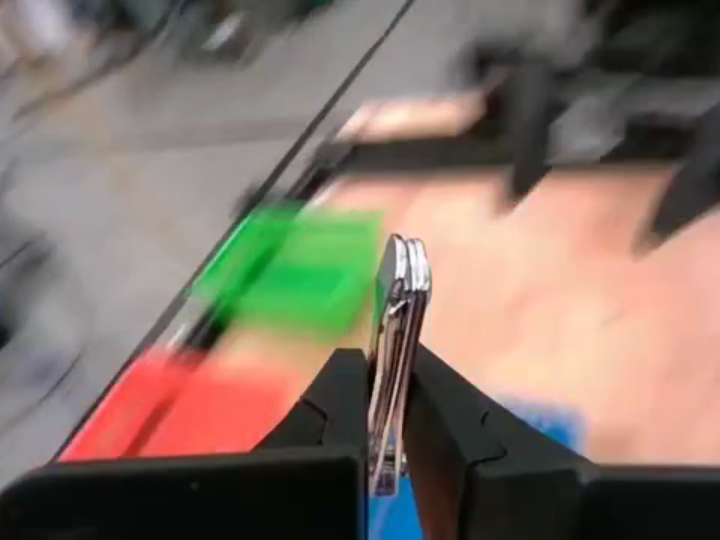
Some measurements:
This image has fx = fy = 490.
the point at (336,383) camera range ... 8.2 centimetres
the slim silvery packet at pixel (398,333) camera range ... 9.0 centimetres
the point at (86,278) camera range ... 225.3 centimetres
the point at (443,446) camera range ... 6.9 centimetres
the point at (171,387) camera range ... 39.4 centimetres
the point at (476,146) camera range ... 54.9 centimetres
